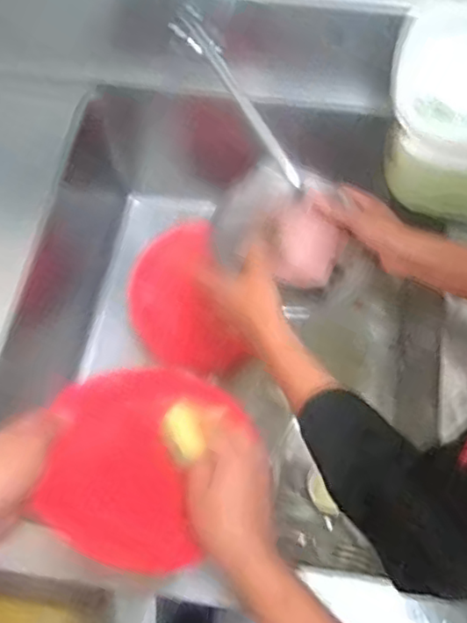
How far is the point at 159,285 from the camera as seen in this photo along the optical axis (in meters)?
1.03

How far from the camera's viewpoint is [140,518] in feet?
2.12

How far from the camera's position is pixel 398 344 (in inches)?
40.83

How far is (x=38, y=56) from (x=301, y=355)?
2.394 ft

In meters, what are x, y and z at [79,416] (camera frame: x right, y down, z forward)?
(-0.156, 0.106, 0.666)

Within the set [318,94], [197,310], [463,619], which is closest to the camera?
[463,619]

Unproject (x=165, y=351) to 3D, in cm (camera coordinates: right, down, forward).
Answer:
(-10.3, 5.9, 99.9)

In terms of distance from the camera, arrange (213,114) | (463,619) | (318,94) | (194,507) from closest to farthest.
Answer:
(194,507), (463,619), (318,94), (213,114)

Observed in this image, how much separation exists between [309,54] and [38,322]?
1.898ft

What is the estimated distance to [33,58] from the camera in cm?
103.6

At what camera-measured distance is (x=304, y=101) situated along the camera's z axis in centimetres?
88.8

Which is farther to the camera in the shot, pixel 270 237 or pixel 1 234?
pixel 1 234

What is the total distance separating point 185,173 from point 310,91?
0.32m

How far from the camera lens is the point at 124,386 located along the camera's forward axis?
2.257 feet

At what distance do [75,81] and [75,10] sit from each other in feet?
0.36

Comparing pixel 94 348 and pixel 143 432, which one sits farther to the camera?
pixel 94 348

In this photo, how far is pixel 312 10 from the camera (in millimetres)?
845

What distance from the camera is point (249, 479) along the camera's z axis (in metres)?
0.56

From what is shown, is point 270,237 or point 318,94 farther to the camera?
point 318,94

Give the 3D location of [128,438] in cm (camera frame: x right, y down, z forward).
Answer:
(-10.7, 13.0, 67.3)

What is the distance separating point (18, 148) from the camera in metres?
1.08

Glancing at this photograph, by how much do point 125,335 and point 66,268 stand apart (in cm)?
15.5

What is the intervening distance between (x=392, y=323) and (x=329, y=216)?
337mm
